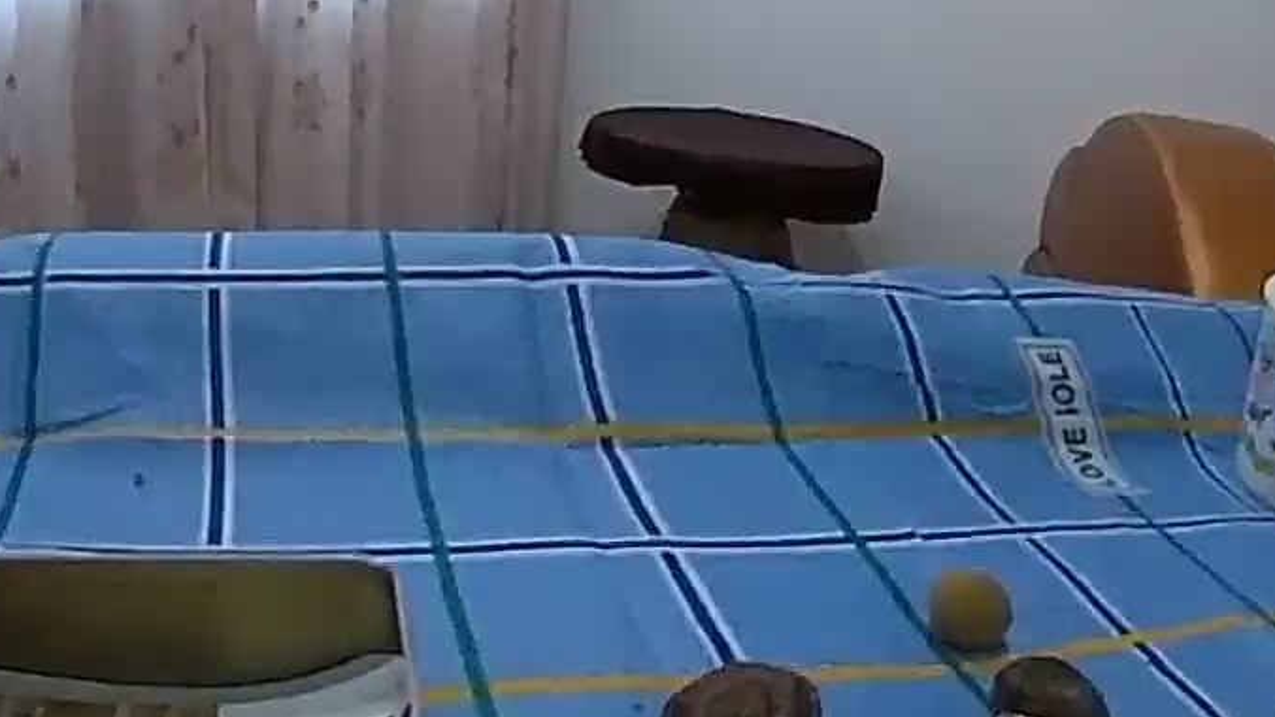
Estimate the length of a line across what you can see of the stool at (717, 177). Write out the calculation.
Real span ≈ 58.1 cm
Endpoints: (580, 149), (874, 211)
Apparent span = sqrt((874 - 580)^2 + (211 - 149)^2) = 300 px
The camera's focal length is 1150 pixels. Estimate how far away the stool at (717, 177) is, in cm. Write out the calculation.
Distance from the camera = focal length * real span / apparent span = 1150 * 58.1 / 300 = 222.7 cm
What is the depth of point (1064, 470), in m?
0.477
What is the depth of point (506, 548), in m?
0.395
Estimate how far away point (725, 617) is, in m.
0.362
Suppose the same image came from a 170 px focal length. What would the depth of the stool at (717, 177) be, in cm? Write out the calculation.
Distance from the camera = focal length * real span / apparent span = 170 * 58.1 / 300 = 32.9 cm
